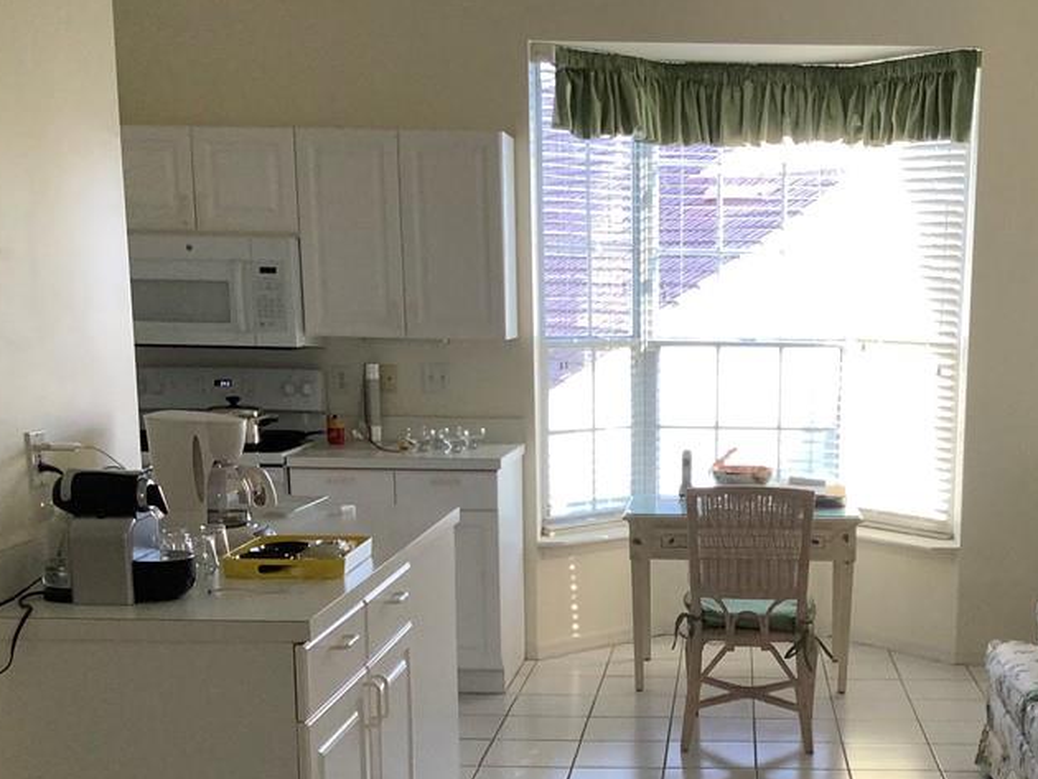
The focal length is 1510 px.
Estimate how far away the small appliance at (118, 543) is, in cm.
300.3
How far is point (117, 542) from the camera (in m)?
2.94
